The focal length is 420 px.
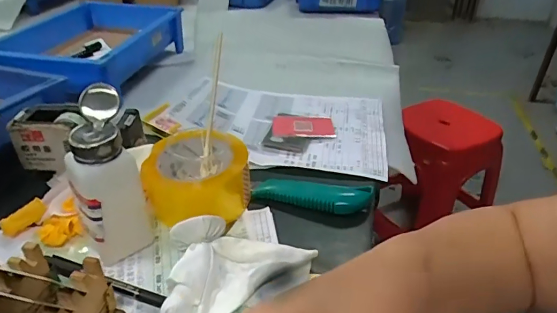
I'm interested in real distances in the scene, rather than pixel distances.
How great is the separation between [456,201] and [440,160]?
33.4 cm

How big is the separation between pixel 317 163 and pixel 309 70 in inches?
12.05

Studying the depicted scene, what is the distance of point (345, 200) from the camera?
0.454 metres

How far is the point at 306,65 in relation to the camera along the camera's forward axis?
2.535 ft

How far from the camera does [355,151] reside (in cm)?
54.5

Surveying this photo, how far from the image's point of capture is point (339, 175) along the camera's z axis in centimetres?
50.8

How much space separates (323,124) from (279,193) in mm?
157

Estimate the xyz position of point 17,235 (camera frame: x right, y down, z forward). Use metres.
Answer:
(-0.257, 0.078, 0.415)

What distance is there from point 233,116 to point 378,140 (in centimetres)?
21.0

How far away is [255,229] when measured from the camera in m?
0.435

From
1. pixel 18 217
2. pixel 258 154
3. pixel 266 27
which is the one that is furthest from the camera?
pixel 266 27

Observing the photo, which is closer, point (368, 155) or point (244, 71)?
point (368, 155)

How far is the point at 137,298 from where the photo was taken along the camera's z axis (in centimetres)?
35.8

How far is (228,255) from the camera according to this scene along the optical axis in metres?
0.384

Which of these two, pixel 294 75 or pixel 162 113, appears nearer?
pixel 162 113

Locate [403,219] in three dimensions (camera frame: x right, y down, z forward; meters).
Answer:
(0.447, 0.225, 1.505)

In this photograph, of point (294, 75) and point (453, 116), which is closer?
point (294, 75)

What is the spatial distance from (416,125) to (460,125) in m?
0.139

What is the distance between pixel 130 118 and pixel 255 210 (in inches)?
6.84

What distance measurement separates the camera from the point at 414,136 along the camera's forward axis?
110.5 centimetres

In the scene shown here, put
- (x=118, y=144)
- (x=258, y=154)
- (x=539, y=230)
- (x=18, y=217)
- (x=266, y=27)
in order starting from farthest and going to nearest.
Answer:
(x=266, y=27) → (x=258, y=154) → (x=18, y=217) → (x=118, y=144) → (x=539, y=230)

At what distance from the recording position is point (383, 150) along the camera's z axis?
0.571 meters

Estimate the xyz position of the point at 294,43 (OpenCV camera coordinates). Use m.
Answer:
(0.036, -0.254, 0.948)
